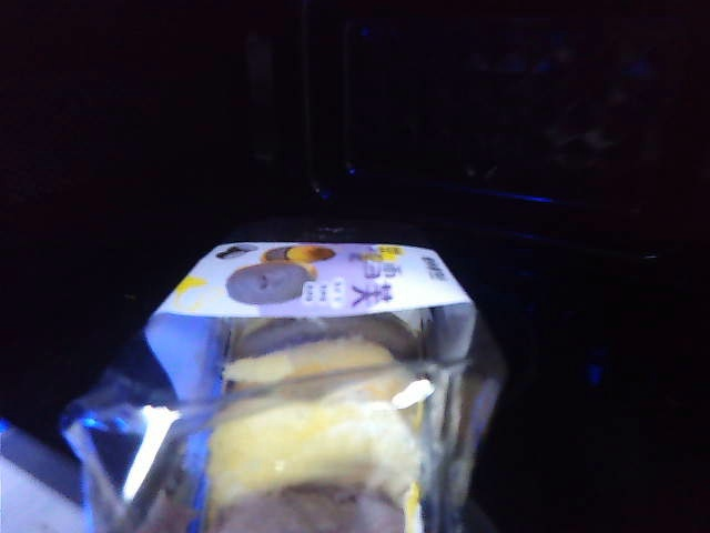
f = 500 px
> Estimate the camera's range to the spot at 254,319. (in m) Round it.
0.10
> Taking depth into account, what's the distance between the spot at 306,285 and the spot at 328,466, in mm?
40
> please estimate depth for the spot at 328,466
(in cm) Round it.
8
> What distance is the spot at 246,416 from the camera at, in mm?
91
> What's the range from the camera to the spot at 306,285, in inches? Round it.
4
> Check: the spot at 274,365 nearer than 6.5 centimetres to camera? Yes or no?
no
